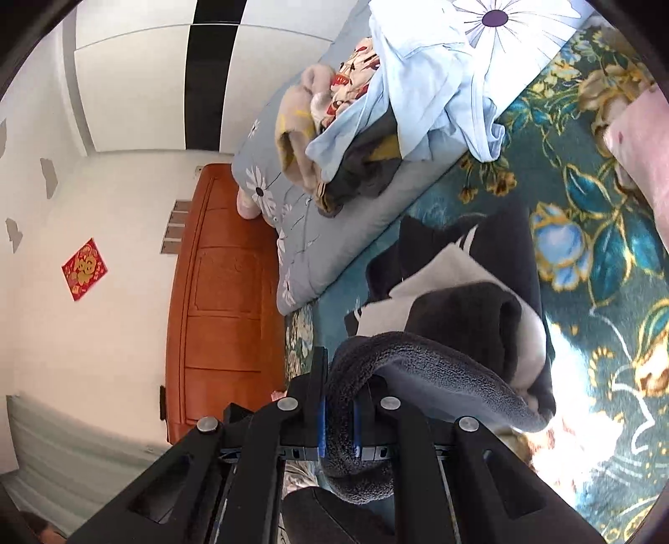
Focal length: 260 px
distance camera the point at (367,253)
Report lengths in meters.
Depth: 0.522 m.
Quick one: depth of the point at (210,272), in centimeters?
It's 124.5 cm away.
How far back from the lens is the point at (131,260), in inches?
Maybe 48.4 in.
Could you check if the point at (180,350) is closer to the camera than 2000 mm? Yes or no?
Yes
